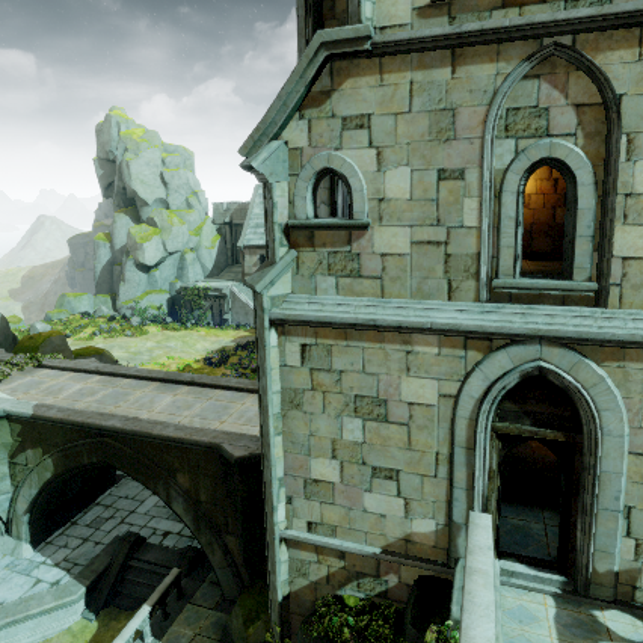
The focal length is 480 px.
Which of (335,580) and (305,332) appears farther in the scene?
(335,580)

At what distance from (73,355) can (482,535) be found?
73.6ft

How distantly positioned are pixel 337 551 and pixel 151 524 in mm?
10617

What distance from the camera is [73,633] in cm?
1499

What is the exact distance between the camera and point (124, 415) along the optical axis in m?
14.9

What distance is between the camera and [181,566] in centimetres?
1580

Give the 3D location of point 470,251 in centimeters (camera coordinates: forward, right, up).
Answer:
(781, 243, 118)

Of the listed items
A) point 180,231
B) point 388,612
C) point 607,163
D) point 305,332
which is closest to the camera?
point 607,163

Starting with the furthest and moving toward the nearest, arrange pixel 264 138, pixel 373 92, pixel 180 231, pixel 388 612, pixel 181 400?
pixel 180 231 > pixel 181 400 > pixel 388 612 > pixel 264 138 > pixel 373 92

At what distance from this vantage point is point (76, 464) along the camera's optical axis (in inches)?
598

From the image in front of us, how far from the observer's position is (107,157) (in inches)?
2145

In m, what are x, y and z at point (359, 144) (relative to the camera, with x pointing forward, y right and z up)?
(7.90, 0.65, 3.02)

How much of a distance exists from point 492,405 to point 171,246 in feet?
149

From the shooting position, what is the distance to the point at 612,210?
22.9ft

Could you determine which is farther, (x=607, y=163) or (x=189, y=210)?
(x=189, y=210)

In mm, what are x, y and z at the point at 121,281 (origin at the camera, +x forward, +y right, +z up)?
(48354, -20056, 4240)

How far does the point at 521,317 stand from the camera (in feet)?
25.3

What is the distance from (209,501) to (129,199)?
148 ft

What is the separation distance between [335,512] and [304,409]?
2.12m

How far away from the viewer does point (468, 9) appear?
22.5 ft

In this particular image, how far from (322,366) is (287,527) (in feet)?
11.8

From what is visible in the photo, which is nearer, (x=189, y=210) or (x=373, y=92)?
(x=373, y=92)

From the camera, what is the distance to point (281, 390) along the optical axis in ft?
30.8
